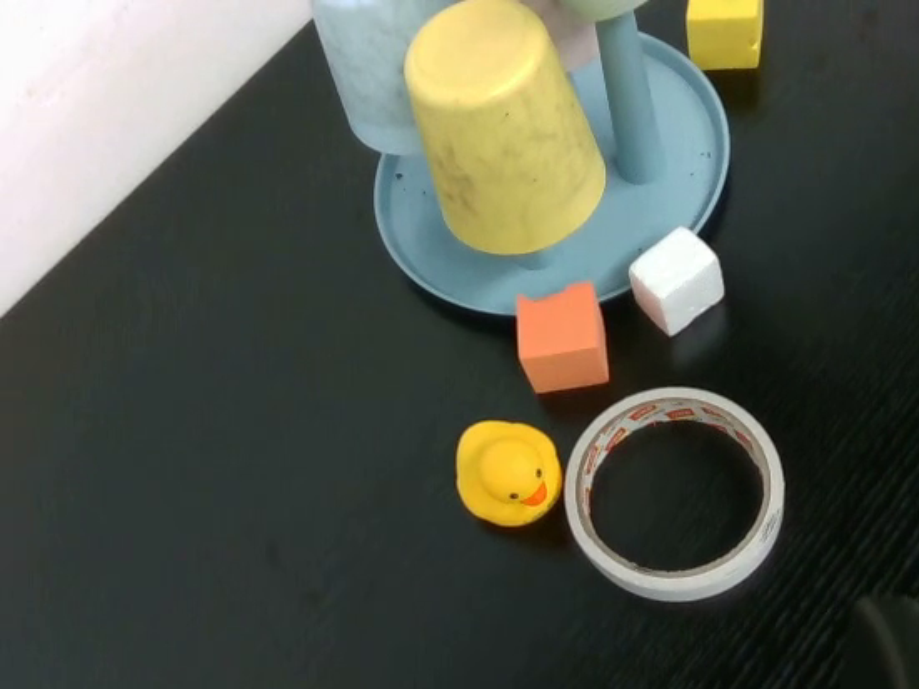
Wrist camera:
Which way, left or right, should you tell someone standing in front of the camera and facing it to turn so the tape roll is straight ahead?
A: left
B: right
A
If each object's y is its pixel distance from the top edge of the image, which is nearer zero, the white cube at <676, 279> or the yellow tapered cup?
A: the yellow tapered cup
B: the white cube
A
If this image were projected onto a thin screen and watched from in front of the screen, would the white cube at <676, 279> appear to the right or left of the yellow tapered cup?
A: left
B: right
B
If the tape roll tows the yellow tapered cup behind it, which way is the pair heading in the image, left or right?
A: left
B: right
B
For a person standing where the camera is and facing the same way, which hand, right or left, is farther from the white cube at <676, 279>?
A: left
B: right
A
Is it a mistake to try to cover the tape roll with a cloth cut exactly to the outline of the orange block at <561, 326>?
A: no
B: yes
B
